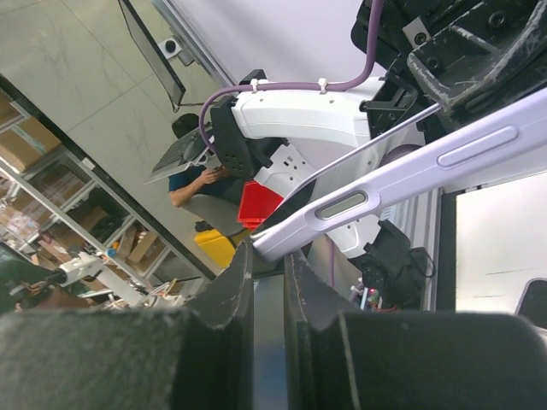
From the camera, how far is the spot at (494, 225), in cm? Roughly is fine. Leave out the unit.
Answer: 57
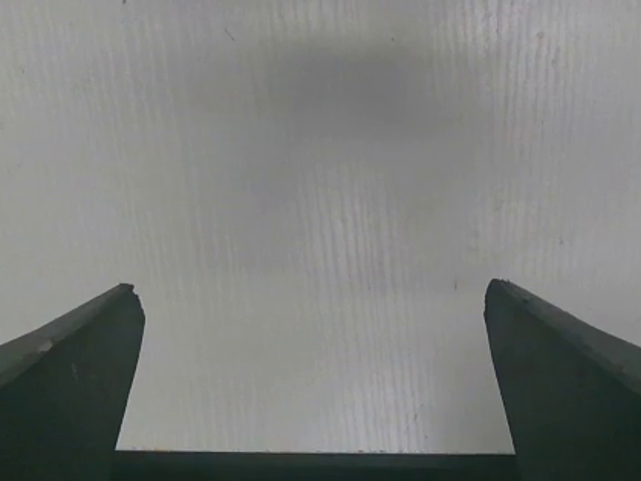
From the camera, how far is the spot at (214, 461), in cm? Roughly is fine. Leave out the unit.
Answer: 30
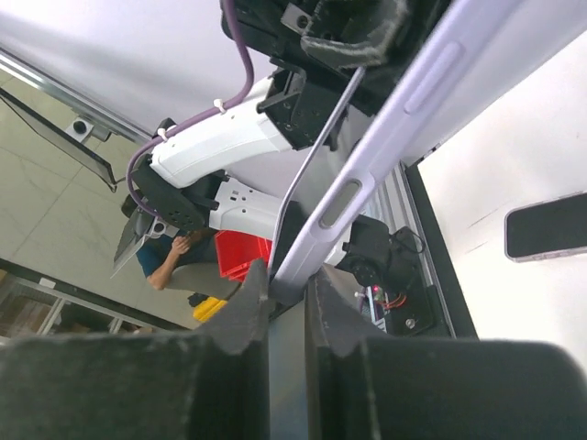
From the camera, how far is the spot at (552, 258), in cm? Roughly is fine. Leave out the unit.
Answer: 42
